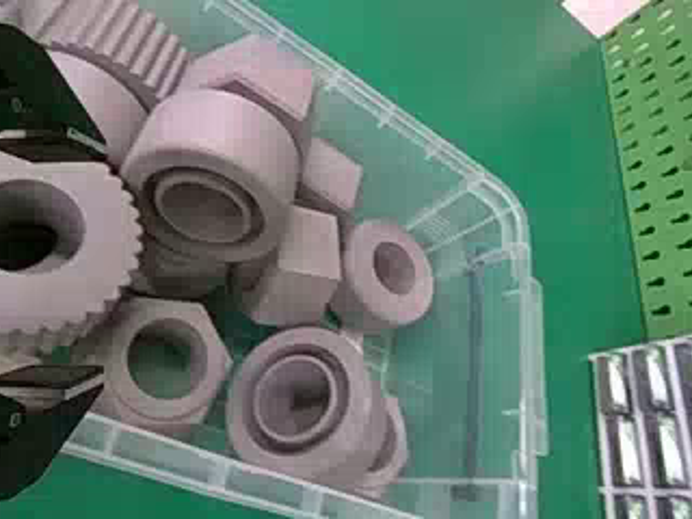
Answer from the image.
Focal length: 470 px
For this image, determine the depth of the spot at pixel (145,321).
I'd say 27.6 cm.
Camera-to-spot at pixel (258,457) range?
Approximately 27.6 cm.
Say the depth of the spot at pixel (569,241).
About 72.5 cm.
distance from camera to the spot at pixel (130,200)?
About 24.4 cm from the camera.
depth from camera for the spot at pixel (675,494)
Its depth is about 49.5 cm.
